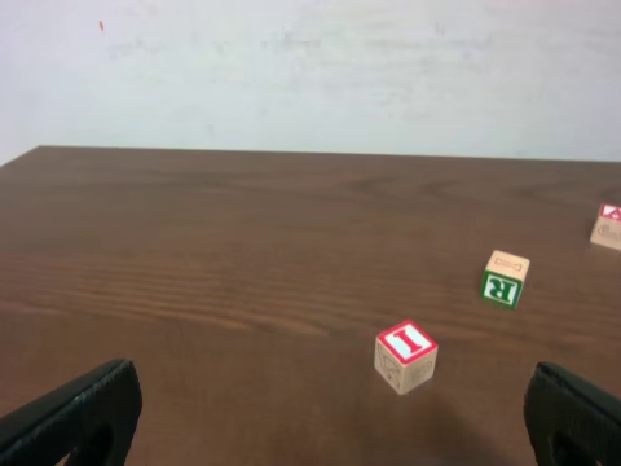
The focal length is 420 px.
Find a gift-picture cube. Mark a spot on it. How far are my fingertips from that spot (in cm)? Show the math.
Where the fingertips would meet: at (325, 382), depth ≈ 9.5 cm
Gift-picture cube: at (615, 219), depth ≈ 39.0 cm
Forward = object depth - fingertip depth = 39.0 - 9.5 = 29.5 cm
Right of the fingertips ≈ 26.8 cm
Down from the fingertips ≈ -4.7 cm
Total distance = √(forward² + right² + down²) = √(29.5² + 26.8² + (-4.7)²) = 40.1 cm
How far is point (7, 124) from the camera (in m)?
0.682
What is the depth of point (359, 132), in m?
0.614
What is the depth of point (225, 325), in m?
0.328
